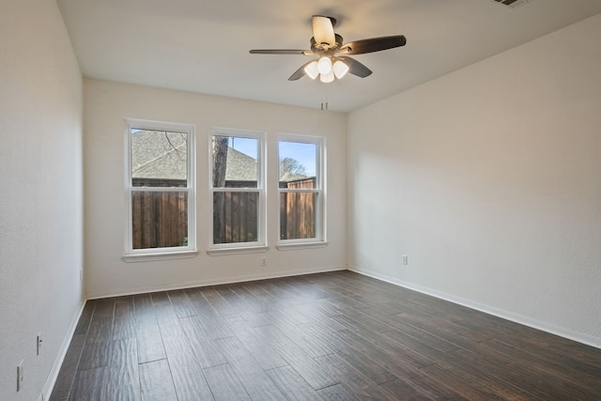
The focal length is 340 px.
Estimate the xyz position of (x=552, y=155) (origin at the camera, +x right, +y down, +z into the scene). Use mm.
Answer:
(2229, -399, 2967)

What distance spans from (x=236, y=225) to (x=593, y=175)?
13.2 feet

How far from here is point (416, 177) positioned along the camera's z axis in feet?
14.3

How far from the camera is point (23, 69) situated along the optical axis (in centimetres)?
169

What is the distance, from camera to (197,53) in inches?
131

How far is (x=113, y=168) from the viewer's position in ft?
13.4

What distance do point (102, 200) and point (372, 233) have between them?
12.0ft

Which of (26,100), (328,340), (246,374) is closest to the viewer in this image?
(26,100)

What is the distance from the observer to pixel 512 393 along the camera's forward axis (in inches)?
80.2

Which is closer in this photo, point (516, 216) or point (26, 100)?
point (26, 100)

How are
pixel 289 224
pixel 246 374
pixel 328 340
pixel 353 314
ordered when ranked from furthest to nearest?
pixel 289 224 > pixel 353 314 > pixel 328 340 > pixel 246 374

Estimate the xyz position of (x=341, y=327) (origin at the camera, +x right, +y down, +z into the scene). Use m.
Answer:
(0.38, 1.17, 3.09)

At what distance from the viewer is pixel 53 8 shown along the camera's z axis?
7.73 ft

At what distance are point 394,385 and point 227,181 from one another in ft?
11.5

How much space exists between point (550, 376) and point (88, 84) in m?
5.15

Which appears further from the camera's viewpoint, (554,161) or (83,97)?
(83,97)

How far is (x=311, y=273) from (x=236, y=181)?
1.84 m

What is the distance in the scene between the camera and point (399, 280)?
15.0 feet

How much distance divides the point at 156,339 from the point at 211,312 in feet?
2.38

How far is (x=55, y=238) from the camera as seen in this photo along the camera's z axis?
2367 mm

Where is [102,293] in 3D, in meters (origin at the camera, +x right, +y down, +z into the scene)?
(-2.36, 1.11, 4.00)

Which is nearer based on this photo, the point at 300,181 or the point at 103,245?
the point at 103,245

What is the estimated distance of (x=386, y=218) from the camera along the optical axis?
4.80 metres
